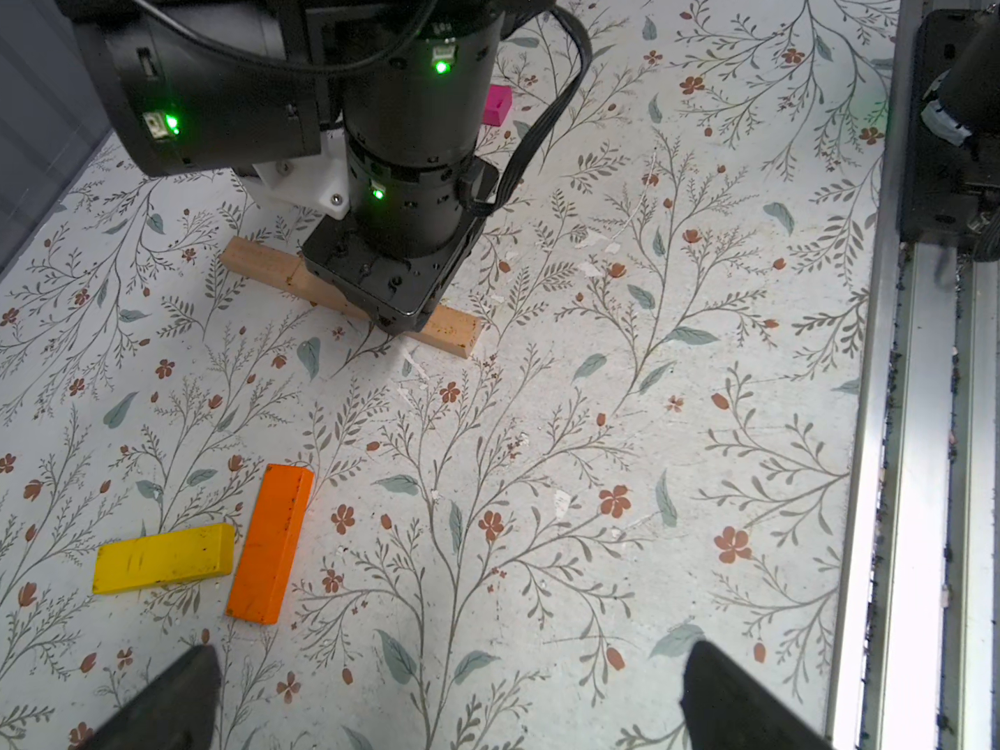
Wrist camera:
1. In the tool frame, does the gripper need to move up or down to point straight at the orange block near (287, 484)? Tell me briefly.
Go down.
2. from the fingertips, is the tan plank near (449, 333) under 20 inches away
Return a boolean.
True
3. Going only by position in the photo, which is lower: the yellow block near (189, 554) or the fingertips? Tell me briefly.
In the photo, the fingertips appear lower than the yellow block near (189, 554).
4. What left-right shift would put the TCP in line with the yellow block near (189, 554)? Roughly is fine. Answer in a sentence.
Lining my fingers up with the yellow block near (189, 554) takes a sideways move of 6 inches left.
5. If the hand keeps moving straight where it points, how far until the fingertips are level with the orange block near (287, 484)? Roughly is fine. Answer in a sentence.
To be level with the orange block near (287, 484), the gripper must still advance 7 inches.
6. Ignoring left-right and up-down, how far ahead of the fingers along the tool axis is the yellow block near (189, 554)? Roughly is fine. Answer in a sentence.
Only counting the approach direction, the yellow block near (189, 554) is forward of the fingertip plane by 6 inches.
